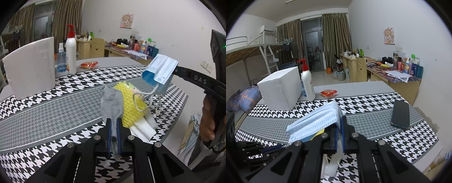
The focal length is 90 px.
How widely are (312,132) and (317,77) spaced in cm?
315.0

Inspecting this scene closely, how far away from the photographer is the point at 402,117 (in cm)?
24.4

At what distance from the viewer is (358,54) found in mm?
1730

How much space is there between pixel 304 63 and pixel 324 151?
35.8 cm

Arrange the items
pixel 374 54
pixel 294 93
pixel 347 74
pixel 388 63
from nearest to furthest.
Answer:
pixel 294 93 < pixel 388 63 < pixel 374 54 < pixel 347 74

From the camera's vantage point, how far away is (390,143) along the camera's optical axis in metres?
0.186

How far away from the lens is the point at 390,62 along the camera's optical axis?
3.390 ft

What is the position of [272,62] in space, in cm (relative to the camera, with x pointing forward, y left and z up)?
(154.5, 165.6, 81.6)

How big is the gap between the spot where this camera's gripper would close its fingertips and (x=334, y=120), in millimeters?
39

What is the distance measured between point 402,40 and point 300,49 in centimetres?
369.0

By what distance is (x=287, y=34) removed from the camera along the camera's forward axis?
2.621 m

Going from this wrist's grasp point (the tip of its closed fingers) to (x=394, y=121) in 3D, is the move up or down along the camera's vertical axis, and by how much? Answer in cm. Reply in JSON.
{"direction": "down", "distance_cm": 4.8}

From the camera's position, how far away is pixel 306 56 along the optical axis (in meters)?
3.472

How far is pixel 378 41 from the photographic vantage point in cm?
138.9

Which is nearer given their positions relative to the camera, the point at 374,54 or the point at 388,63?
the point at 388,63

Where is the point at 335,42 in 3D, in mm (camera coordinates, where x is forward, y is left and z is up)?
(3199, 172, 2263)

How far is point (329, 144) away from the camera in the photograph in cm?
7.0

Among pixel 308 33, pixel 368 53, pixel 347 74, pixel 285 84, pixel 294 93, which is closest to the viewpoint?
pixel 285 84

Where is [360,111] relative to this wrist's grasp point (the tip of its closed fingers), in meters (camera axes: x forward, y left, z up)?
(0.196, -0.079, -0.021)

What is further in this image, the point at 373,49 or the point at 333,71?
the point at 333,71

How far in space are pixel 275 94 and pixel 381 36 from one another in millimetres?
1829

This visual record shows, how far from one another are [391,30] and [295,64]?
352.3 cm

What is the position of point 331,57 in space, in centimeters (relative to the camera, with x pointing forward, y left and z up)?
(345.1, 31.3, 167.8)

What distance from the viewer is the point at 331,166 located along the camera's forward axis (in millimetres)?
150

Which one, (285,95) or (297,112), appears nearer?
(285,95)

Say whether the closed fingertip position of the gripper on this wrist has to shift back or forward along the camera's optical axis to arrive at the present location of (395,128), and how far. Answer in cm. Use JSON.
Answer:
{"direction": "forward", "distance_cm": 9.8}

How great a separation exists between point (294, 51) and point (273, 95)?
3436 millimetres
